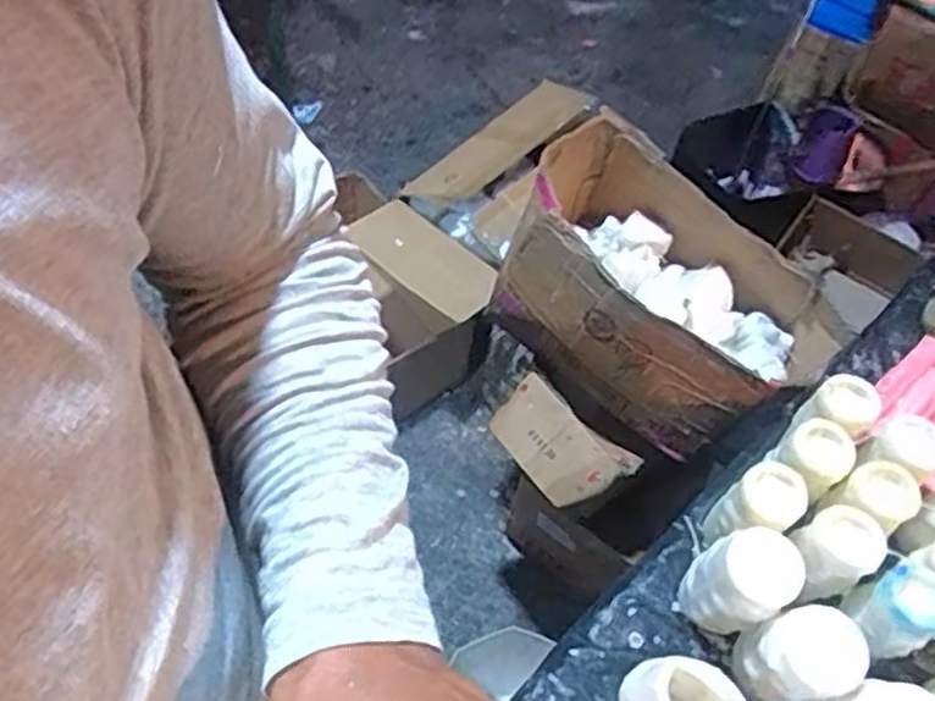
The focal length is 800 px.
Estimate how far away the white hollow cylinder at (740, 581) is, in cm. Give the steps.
Edges: (680, 582), (805, 582)
True span ~ 9.9 cm
Span in pixels = 805 - 680 = 125 px
Distance from the camera = focal length * true span / span in pixels = 800 * 9.9 / 125 = 63.4 cm
